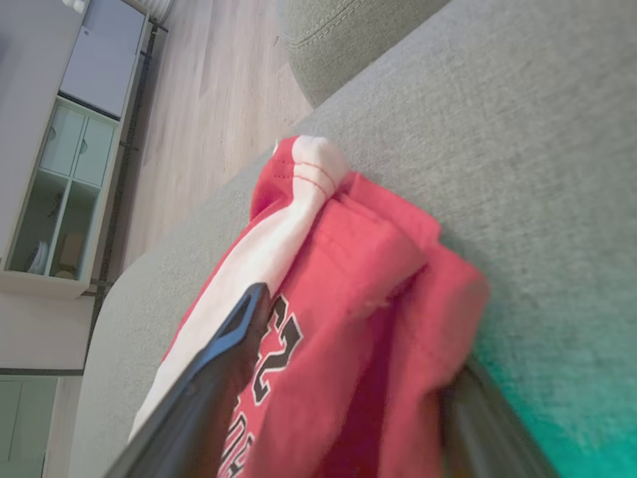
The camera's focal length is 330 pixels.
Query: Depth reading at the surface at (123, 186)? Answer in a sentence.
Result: From where the picture was taken, the surface at (123, 186) is about 223 centimeters away.
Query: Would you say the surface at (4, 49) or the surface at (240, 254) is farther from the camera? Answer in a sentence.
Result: In this photo, of the surface at (4, 49) and the surface at (240, 254), the more distant one is the surface at (4, 49).
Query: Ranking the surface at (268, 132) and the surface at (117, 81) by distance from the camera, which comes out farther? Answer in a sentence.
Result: Of the surface at (268, 132) and the surface at (117, 81), the one sitting further away is the surface at (117, 81).
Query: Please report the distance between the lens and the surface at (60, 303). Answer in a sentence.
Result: The surface at (60, 303) has a depth from the camera of 178 centimeters.
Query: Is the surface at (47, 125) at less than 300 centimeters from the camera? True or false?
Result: True.
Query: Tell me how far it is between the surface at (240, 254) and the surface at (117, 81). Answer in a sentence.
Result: From the surface at (240, 254) to the surface at (117, 81) it is 243 centimeters.
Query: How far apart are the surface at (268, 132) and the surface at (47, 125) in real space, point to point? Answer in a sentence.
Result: The 3D distance between the surface at (268, 132) and the surface at (47, 125) comes to 147 centimeters.
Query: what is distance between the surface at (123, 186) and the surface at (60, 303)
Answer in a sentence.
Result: The straight-line distance between the surface at (123, 186) and the surface at (60, 303) is 84 centimeters.
